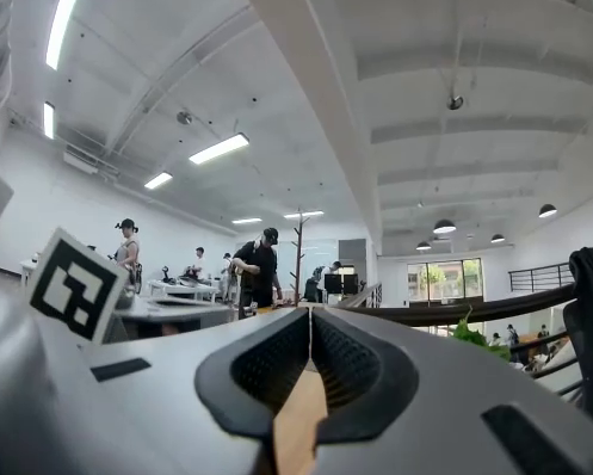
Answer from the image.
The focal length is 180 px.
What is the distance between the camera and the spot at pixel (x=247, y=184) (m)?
about 5.24 metres
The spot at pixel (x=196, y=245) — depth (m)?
about 6.18 metres
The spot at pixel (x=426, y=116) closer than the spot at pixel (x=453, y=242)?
yes
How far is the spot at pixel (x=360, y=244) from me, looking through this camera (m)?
about 5.75 metres
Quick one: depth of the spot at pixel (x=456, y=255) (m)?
about 5.78 metres
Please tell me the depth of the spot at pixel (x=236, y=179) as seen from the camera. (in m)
about 5.00 metres
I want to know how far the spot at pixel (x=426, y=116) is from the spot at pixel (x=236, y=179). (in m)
about 4.88 metres
